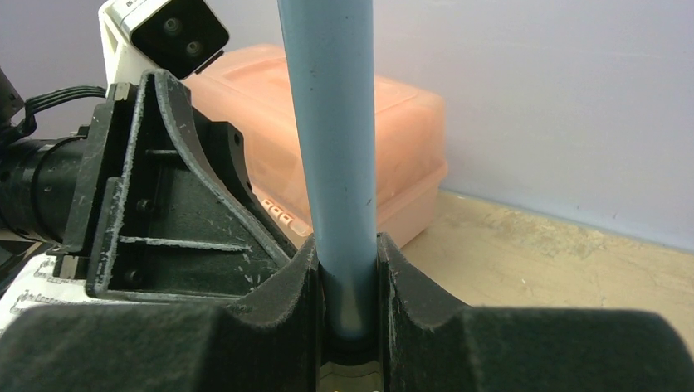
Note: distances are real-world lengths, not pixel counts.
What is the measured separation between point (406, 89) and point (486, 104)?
0.165 metres

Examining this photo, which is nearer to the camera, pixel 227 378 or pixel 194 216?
pixel 227 378

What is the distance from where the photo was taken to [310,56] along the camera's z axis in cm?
7.3

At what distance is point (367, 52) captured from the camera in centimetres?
7.6

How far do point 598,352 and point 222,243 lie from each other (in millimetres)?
142

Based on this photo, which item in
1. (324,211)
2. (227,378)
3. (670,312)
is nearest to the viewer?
(227,378)

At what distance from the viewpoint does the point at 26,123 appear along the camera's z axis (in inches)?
7.29

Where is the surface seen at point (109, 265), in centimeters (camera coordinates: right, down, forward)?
(-9.2, 2.7, 14.1)

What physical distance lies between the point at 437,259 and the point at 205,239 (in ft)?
1.293

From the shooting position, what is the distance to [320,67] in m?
0.074

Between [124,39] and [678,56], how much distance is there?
21.27 inches

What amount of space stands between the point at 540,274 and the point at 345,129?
1.545 feet

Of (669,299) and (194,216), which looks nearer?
(194,216)

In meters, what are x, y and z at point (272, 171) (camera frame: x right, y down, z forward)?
(-0.085, -0.028, 0.416)

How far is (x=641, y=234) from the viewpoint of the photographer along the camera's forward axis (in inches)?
20.28

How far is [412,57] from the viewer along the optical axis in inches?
21.72

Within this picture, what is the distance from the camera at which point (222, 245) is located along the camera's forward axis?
149 millimetres

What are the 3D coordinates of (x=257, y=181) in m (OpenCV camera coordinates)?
(-0.111, -0.018, 0.452)

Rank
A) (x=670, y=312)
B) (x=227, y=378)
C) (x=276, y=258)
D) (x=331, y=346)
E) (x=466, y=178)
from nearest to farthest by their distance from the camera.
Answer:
(x=227, y=378)
(x=331, y=346)
(x=276, y=258)
(x=670, y=312)
(x=466, y=178)

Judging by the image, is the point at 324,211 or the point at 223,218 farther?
the point at 223,218

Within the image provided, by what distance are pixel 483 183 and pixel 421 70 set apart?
213mm

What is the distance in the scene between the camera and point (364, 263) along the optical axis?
10.6 centimetres

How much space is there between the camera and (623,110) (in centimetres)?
45.3
